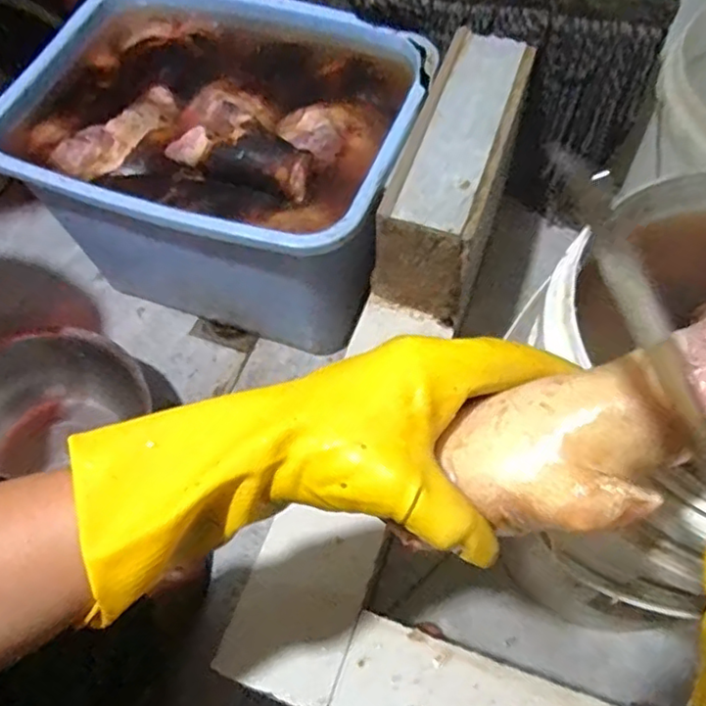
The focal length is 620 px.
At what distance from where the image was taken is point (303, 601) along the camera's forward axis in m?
0.53

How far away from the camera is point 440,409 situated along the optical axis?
26.6 cm

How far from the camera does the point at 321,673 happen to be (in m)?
0.50

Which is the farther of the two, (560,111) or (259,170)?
(560,111)

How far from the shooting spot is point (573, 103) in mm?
822

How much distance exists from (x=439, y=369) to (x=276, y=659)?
358 mm

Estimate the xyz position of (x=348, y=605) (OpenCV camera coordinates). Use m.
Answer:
(-0.004, 0.219, 0.530)

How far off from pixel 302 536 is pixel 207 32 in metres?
0.70

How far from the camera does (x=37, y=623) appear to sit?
10.34 inches

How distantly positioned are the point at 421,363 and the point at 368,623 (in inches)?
13.52

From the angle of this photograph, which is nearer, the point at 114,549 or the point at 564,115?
the point at 114,549

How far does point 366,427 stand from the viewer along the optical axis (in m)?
0.26

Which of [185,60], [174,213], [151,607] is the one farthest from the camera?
[185,60]

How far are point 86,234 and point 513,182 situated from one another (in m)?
0.62

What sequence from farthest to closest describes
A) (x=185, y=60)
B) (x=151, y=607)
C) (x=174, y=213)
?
(x=185, y=60) > (x=151, y=607) > (x=174, y=213)

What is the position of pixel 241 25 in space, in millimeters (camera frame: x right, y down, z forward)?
(-153, -447, 878)

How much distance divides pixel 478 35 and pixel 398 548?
0.61 metres

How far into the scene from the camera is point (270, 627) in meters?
0.52

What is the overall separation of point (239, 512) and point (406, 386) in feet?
0.30

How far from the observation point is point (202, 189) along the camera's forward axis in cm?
72.3

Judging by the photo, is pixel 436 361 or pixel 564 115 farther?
pixel 564 115

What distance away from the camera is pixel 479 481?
0.26 metres

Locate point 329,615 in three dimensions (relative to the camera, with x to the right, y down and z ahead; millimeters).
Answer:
(-20, 226, 525)
